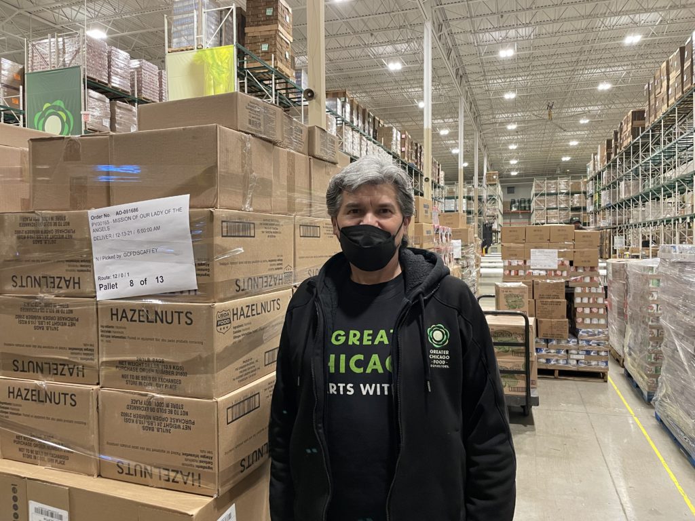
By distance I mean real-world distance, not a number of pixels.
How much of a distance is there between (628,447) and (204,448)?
14.0 feet

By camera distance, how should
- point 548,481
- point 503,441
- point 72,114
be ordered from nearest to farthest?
point 503,441, point 548,481, point 72,114

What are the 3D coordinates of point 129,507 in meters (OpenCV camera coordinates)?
(-0.74, 0.83, 1.52)

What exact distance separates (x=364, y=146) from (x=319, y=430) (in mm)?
8648

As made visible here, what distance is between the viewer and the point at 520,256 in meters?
6.99

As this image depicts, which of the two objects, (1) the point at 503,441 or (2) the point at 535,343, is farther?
(2) the point at 535,343

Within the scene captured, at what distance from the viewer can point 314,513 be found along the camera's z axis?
133 centimetres

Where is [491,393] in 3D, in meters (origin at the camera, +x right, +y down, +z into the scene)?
(0.43, 0.40, 1.37)

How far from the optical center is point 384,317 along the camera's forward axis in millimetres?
1399

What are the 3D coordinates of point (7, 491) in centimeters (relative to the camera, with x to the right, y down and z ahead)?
(-128, 87, 170)

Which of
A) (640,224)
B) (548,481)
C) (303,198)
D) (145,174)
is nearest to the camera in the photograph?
(145,174)

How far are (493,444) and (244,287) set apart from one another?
994mm

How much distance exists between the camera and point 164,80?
702cm

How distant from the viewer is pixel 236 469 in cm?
163

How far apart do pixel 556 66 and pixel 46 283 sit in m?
16.5

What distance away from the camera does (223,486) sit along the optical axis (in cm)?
157

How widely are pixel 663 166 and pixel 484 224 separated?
1101 cm

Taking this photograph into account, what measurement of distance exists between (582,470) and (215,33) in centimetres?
595

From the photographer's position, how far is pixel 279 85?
23.0 ft

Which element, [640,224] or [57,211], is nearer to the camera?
[57,211]

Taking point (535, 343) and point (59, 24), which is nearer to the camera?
point (535, 343)

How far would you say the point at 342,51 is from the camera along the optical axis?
549 inches

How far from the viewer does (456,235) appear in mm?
11328
